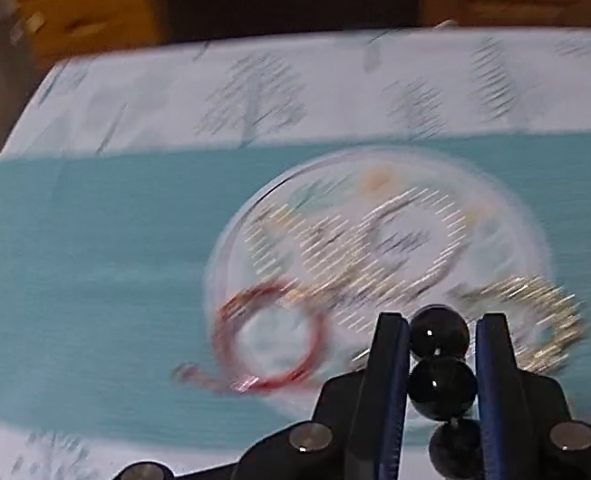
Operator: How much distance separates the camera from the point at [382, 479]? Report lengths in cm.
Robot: ~7.4 centimetres
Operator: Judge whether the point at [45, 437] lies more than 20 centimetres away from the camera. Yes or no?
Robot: yes
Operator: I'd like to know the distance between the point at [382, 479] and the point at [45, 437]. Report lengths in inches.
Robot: ~11.4 inches
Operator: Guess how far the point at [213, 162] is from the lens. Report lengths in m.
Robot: ~0.420 metres
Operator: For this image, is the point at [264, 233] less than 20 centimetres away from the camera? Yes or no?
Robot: no
